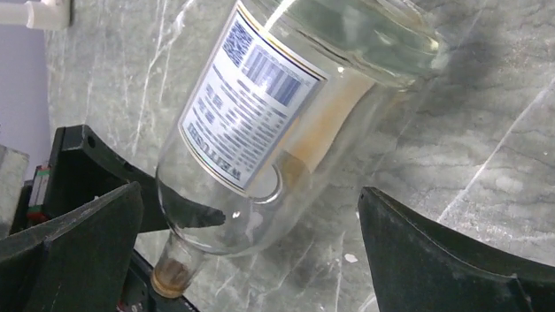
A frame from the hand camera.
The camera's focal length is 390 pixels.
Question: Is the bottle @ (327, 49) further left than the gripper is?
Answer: no

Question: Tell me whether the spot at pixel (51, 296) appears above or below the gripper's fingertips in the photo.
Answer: below

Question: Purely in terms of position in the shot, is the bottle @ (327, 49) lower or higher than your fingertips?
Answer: higher

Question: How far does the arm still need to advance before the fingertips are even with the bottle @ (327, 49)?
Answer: 32 mm

